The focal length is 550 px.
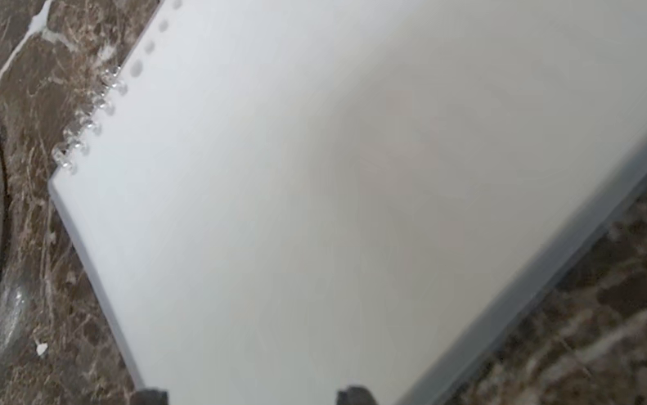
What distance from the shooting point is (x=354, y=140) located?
0.154m

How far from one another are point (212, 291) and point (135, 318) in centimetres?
3.7

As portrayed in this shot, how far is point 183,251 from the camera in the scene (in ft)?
0.602

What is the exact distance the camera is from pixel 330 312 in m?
0.153

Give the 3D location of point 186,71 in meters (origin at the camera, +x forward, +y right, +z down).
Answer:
(0.193, -0.051, -0.045)

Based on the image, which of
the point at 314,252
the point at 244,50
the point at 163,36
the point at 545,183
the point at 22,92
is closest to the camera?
the point at 545,183

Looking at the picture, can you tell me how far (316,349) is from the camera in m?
0.154

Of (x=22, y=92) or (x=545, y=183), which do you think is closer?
(x=545, y=183)

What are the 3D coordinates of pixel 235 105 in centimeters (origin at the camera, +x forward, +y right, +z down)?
(17.8, -3.0, -3.1)

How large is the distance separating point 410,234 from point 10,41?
0.247 m

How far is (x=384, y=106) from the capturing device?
15.0 centimetres

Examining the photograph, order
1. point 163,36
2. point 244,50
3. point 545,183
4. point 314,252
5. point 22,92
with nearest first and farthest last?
point 545,183 < point 314,252 < point 244,50 < point 163,36 < point 22,92

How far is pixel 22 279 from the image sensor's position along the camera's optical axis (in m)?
0.233

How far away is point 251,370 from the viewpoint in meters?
0.164

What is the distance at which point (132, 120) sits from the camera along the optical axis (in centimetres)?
20.6

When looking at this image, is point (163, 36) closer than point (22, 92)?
Yes

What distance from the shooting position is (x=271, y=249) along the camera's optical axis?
0.164 metres

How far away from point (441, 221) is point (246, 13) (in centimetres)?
9.4

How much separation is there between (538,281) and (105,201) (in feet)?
0.505

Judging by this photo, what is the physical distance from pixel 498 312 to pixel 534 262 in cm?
1.3

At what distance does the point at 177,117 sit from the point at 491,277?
11.6cm

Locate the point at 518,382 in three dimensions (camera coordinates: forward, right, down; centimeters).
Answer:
(13.0, 4.0, 3.4)

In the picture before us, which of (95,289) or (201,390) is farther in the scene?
(95,289)
